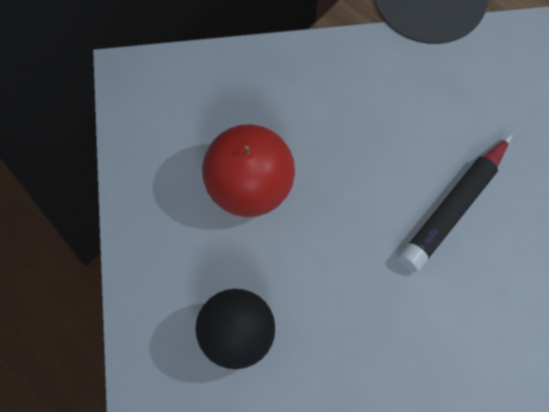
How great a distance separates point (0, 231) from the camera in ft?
5.071

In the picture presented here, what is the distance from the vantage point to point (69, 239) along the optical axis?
4.542ft

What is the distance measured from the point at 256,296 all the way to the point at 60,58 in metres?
0.553

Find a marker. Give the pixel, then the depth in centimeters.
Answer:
(452, 208), 62.5 centimeters

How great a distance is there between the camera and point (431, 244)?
0.616 metres

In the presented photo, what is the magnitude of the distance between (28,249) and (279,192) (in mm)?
1044

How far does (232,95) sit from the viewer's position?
68.0cm

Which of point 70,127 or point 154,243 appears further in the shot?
point 70,127

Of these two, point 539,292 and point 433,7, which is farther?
point 433,7

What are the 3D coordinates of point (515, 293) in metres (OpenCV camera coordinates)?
(0.182, 0.066, 0.621)

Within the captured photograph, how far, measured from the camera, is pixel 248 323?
0.558 meters

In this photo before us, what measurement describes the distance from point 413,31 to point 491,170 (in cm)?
14.3

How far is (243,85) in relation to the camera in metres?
0.683

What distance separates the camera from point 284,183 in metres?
0.601

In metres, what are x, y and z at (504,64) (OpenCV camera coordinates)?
(0.193, -0.118, 0.690)

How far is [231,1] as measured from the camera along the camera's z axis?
1.258m

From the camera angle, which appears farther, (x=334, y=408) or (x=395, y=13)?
(x=395, y=13)

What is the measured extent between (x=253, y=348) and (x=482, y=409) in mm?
174
